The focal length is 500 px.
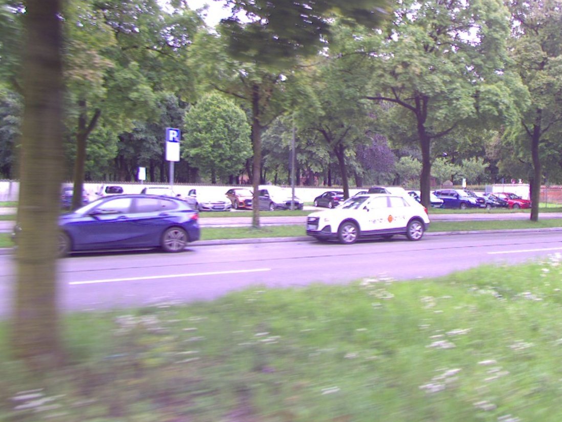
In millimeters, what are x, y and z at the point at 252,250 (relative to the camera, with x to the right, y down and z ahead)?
(-707, 978, 13407)

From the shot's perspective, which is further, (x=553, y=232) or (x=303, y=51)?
(x=553, y=232)

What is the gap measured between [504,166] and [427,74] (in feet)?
88.5

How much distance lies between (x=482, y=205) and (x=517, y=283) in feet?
89.4

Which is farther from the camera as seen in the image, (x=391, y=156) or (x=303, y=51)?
(x=391, y=156)

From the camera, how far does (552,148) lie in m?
30.8

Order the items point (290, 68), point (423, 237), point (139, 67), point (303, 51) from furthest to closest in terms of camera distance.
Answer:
point (139, 67) > point (423, 237) > point (303, 51) > point (290, 68)

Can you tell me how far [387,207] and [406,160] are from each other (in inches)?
1786

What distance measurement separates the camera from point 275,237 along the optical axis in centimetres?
1646

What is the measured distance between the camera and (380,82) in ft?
68.5

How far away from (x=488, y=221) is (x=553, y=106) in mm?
5862

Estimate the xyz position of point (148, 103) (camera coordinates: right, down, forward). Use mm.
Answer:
(-5066, -3978, 20018)

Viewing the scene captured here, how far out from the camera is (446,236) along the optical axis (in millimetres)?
16700

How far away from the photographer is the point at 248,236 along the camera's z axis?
53.7ft

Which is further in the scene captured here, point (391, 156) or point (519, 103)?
point (391, 156)

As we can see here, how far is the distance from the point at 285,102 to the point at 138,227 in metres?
7.12

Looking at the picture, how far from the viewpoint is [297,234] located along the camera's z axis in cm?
1707

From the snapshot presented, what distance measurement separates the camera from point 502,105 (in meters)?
17.5

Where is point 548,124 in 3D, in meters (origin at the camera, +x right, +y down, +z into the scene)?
(13.72, -4.24, 24.40)

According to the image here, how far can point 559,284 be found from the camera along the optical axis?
6.23 metres

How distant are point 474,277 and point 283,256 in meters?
5.58

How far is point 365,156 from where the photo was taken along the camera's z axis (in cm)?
5841

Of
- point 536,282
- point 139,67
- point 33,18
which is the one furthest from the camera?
point 139,67
